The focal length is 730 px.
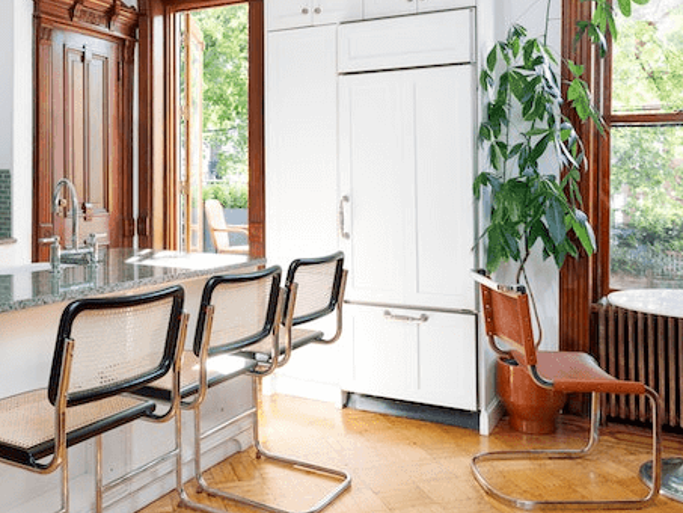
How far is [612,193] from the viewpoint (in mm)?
4096

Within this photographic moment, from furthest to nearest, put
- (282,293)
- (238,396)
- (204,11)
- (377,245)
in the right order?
(204,11) > (377,245) > (238,396) > (282,293)

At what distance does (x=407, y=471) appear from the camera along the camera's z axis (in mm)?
3301

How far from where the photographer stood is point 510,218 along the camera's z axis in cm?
360

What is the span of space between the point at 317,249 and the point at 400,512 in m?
1.69

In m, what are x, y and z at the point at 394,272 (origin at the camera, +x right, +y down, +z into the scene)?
(0.26, 0.07, 3.98)

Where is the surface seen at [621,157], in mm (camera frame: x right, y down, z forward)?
(1480, -544, 4056)

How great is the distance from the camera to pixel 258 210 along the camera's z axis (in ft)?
15.8

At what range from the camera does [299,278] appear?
2.74 meters

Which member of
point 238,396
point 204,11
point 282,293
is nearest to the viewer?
point 282,293

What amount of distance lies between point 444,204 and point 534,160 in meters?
0.49

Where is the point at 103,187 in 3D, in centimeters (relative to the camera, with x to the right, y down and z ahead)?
(-171, -49, 501)

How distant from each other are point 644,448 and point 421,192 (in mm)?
1607

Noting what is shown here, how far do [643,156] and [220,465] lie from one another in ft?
8.81

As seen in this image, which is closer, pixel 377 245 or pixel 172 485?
pixel 172 485

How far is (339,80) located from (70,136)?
6.30 feet

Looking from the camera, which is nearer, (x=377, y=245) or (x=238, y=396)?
(x=238, y=396)

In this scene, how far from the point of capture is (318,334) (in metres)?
3.01

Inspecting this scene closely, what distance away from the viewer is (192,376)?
2.42 m

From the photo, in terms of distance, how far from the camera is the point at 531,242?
3684 millimetres

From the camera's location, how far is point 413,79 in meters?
3.82

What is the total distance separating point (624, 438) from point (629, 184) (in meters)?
1.31

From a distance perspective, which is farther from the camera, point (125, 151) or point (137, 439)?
point (125, 151)
